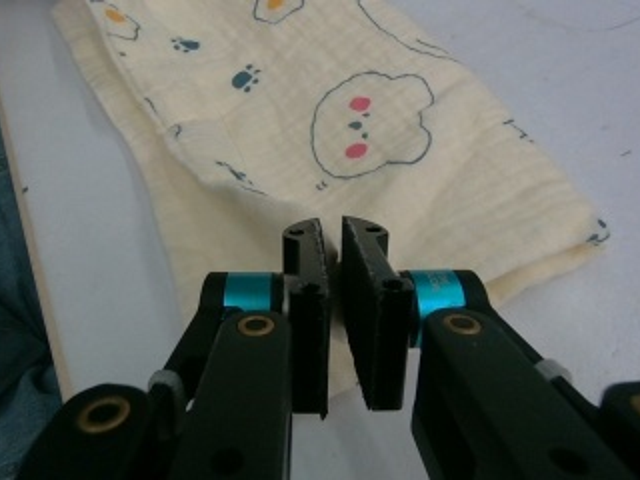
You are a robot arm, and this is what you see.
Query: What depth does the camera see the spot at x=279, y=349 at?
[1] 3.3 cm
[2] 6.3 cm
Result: 2
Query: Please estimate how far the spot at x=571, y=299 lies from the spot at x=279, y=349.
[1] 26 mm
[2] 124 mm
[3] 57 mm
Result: 2
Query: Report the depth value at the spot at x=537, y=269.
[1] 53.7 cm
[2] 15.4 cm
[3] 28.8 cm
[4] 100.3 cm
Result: 2
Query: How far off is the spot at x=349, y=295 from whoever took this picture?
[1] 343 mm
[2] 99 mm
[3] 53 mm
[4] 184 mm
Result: 2
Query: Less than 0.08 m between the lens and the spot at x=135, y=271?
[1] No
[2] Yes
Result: 1
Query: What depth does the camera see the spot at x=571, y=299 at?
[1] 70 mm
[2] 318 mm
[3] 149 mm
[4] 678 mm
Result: 3
